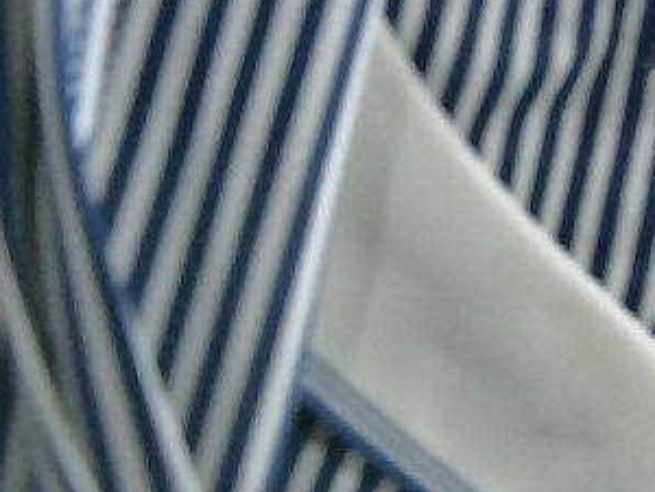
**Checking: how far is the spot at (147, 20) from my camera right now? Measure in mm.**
around 136mm

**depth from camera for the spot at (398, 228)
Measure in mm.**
around 150mm

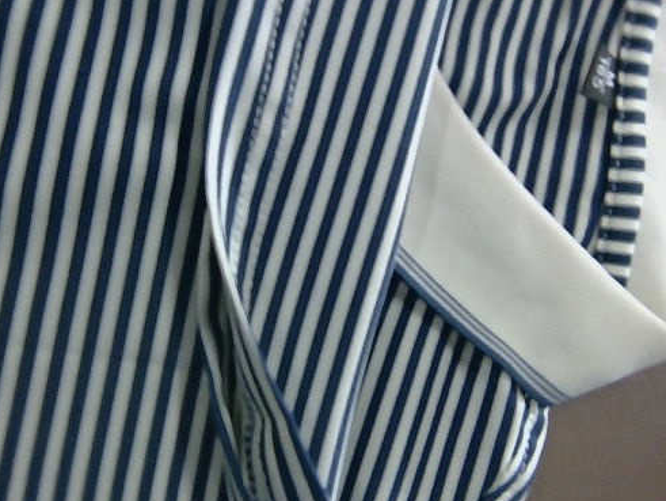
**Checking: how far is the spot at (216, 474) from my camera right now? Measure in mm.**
around 153mm

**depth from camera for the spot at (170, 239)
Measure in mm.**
around 148mm

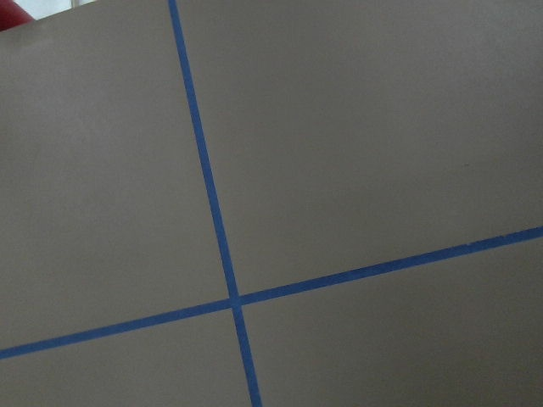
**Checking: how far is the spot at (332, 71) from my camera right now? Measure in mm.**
around 410mm

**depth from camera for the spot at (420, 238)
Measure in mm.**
around 379mm

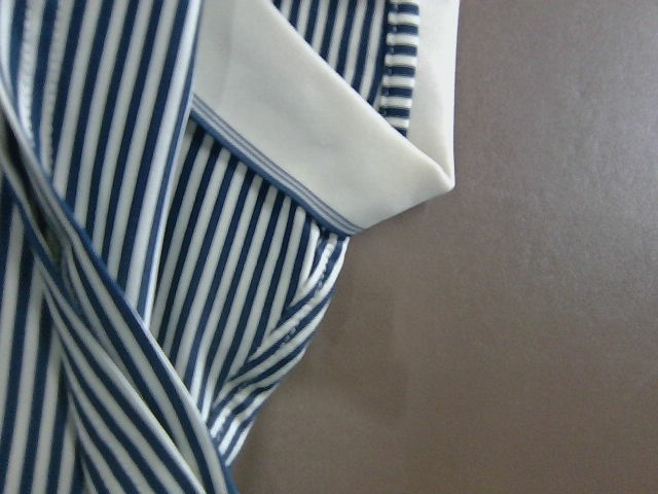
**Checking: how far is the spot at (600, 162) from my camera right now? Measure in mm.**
around 207mm

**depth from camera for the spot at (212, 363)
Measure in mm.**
around 150mm

